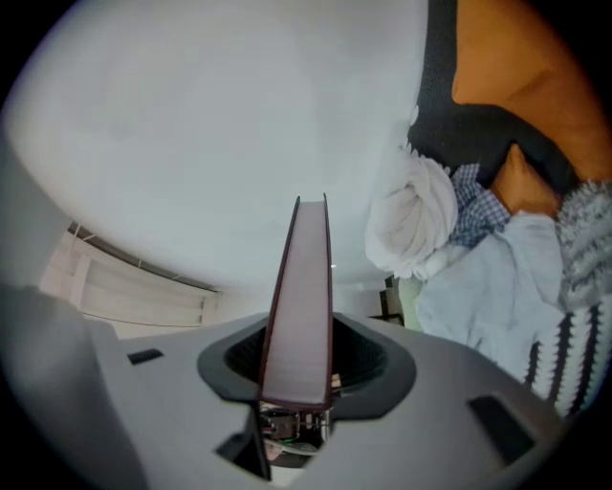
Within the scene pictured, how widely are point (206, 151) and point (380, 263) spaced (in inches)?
20.75

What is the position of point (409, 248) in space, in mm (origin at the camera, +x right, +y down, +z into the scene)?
(215, 11, 263)

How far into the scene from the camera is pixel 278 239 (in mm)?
665

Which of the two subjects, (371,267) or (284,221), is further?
(371,267)

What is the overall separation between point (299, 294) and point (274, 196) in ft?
1.224

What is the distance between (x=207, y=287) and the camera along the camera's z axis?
207.6 cm

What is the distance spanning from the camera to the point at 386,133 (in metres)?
0.231

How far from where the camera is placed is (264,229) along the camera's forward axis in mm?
583

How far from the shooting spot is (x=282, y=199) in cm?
42.7

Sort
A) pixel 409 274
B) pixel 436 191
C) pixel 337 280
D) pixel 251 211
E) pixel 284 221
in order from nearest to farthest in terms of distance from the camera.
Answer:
pixel 436 191 → pixel 409 274 → pixel 251 211 → pixel 284 221 → pixel 337 280

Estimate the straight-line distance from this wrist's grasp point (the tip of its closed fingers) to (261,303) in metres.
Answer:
2.186

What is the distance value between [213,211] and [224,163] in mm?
230

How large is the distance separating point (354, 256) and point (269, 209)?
59.8 cm

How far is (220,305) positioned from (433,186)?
277.1 cm

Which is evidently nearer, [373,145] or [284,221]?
[373,145]

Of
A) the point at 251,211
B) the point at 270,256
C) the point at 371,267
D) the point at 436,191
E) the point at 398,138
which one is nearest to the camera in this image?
the point at 436,191

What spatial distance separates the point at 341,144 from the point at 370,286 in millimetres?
1752

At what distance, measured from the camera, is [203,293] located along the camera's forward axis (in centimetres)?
191.8

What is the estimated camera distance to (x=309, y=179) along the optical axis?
0.359 m

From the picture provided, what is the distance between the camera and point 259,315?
9.5 centimetres

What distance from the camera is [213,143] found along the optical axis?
9.84 inches

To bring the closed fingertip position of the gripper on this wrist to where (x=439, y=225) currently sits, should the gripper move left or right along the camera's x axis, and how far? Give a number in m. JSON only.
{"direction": "right", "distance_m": 0.235}

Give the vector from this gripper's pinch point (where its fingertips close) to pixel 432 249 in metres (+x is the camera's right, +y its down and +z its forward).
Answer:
(0.263, -0.040, 0.132)

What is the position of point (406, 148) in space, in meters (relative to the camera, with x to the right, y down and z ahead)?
(0.187, -0.174, 0.209)

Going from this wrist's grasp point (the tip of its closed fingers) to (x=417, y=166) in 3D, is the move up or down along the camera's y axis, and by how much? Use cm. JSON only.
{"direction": "up", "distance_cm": 17.7}

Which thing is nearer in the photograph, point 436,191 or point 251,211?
point 436,191

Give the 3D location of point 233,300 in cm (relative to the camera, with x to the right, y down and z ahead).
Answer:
(-115.4, 93.3, 210.2)
